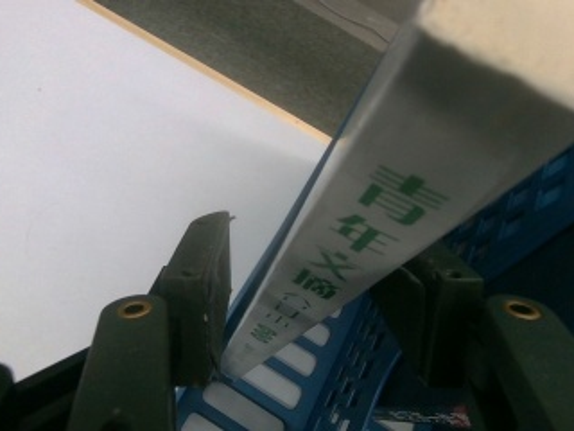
The camera is separated from the point at (x=65, y=246) by 27 centimetres.
The scene depth at the point at (x=327, y=358) is 28 centimetres.
The real-world distance between the point at (x=61, y=119) and the book near (x=390, y=205) is approximately 33 centimetres.
The book near (x=390, y=205) has a depth from the camera of 6 centimetres.
Of the two, the point at (x=271, y=117) and the point at (x=52, y=119), the farther is the point at (x=271, y=117).
